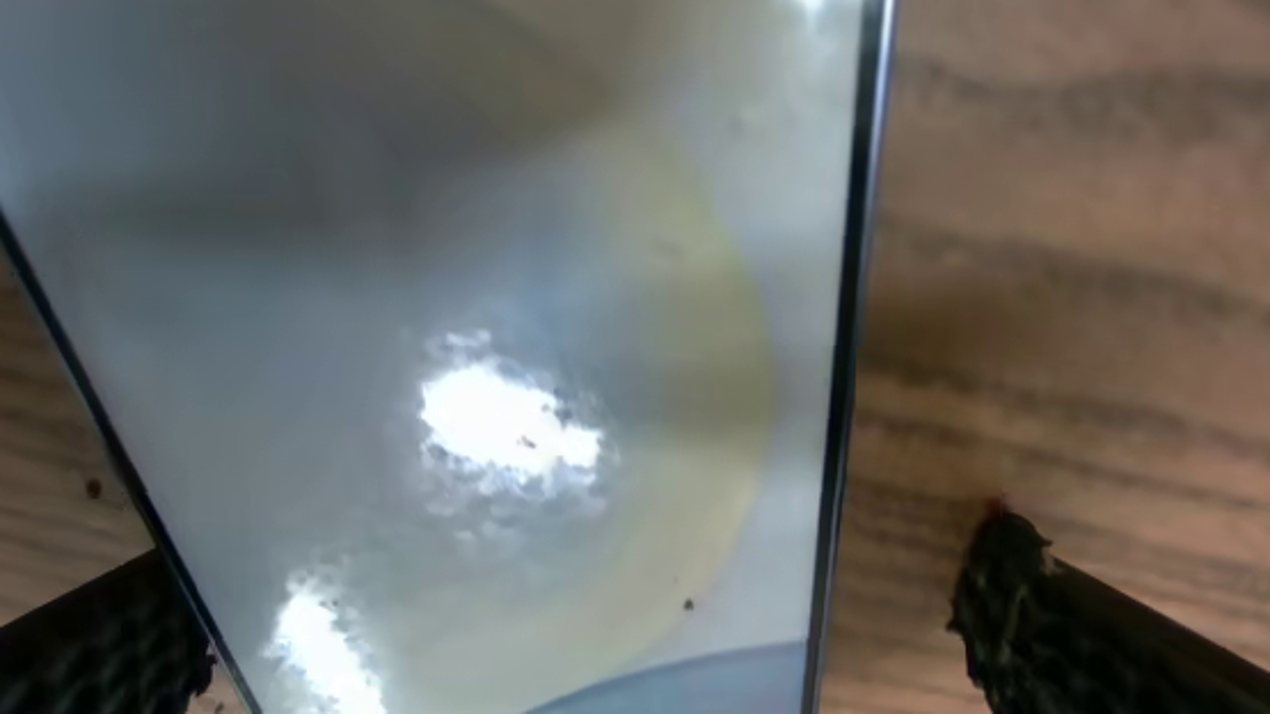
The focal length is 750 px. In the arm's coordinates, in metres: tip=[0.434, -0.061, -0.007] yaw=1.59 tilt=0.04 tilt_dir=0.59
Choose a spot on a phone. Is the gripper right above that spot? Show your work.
Phone: at (417, 161)
Where the gripper would land: (557, 582)
Error right in the image: about -0.013 m
Error up in the image: about 0.055 m
Image right, in the arm's axes = (cos(yaw), sin(yaw)) = (cos(1.59), sin(1.59)) = (-0.019, 1.000)
Image up, in the arm's axes = (-sin(yaw), cos(yaw)) = (-1.000, -0.019)
Move = error right * image right + error up * image up = -0.013 * (-0.019, 1.000) + 0.055 * (-1.000, -0.019) = (-0.055, -0.014) m
Goal = tip + move = (0.434, -0.061) + (-0.055, -0.014) = (0.379, -0.075) m
Distance to move = sqrt((-0.055)^2 + (-0.014)^2) = 0.057 m
Lined up (within 0.02 m)? 0.057 >= 0.02, so no
